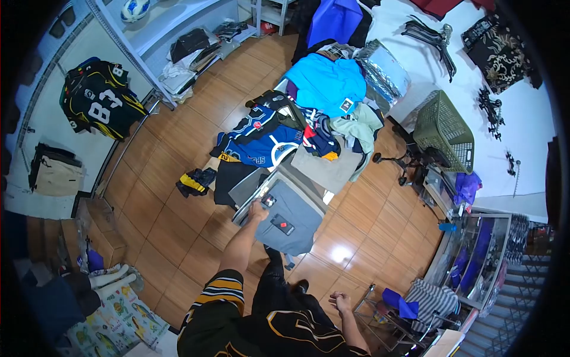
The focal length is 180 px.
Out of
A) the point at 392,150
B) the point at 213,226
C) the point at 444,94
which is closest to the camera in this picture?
the point at 444,94

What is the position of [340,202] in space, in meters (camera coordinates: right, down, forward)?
(0.489, 0.156, 1.448)

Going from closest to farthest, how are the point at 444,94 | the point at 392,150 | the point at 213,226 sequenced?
the point at 444,94 < the point at 213,226 < the point at 392,150

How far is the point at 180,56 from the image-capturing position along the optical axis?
41.46 inches

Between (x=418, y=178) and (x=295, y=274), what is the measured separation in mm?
1447

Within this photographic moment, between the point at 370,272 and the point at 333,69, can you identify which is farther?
the point at 370,272

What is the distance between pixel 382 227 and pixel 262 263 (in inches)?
43.84

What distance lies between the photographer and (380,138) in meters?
1.601

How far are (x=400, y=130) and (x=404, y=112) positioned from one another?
19.2 cm

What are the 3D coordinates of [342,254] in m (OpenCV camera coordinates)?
(0.533, 0.619, 1.439)

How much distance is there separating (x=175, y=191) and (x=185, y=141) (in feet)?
1.400

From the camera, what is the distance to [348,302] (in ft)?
1.836

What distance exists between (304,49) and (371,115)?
0.648 metres

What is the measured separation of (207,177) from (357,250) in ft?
4.453

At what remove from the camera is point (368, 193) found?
1447 millimetres

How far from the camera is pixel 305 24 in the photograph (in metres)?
0.763

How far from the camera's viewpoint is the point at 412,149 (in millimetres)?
1188

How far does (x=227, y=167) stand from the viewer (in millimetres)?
903

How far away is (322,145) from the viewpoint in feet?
3.172

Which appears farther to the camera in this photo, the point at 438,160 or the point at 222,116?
the point at 222,116

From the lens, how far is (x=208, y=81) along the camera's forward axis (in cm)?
146.5

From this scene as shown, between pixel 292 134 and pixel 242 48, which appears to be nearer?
pixel 292 134

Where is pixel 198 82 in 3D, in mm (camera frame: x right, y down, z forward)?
(-795, -963, 1428)
